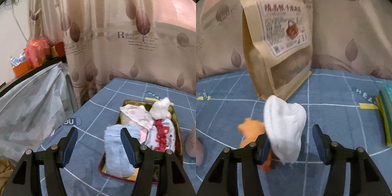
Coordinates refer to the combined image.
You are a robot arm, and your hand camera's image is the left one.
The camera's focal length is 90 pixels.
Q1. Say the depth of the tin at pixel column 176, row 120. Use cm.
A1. Measured from the camera, the tin at pixel column 176, row 120 is 18.2 cm away.

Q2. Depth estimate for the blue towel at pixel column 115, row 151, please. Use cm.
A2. From where the picture was taken, the blue towel at pixel column 115, row 151 is about 14.7 cm away.

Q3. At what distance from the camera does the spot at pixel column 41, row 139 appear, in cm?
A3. The distance from the camera to the spot at pixel column 41, row 139 is 57.3 cm.

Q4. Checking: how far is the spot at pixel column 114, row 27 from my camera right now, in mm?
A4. Measured from the camera, the spot at pixel column 114, row 27 is 400 mm away.

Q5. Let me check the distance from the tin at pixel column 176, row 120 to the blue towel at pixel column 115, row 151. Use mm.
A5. Between the tin at pixel column 176, row 120 and the blue towel at pixel column 115, row 151, the distance is 194 mm.

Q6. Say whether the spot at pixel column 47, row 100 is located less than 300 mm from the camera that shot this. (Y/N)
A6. N

